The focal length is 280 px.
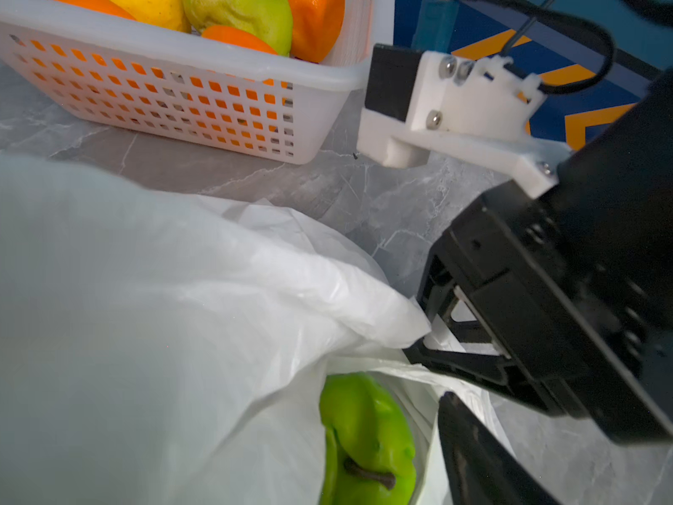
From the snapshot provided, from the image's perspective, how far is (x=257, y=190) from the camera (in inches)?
9.09

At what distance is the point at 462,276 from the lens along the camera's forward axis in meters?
0.092

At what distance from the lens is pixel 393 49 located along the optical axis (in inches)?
4.63

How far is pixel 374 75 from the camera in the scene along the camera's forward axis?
0.126 m

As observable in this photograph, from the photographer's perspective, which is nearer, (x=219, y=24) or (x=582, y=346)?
(x=582, y=346)

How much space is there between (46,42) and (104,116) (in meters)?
0.070

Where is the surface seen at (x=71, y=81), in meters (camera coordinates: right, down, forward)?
(-0.169, -0.103, 0.182)

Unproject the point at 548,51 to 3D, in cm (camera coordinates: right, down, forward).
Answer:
(24.7, -21.8, 32.0)

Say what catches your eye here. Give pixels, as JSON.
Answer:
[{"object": "green pear", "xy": [365, 432]}]

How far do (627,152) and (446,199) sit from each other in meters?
0.194

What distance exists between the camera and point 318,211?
0.232 metres

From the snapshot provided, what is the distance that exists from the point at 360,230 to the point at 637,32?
1.128 feet

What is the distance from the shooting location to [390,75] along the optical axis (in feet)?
0.396

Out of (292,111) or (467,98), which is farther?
(292,111)

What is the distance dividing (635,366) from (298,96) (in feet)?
0.558

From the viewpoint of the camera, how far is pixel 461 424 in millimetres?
81

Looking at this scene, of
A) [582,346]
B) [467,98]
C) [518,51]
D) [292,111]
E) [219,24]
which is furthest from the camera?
[518,51]

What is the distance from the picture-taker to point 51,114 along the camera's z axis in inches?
8.97
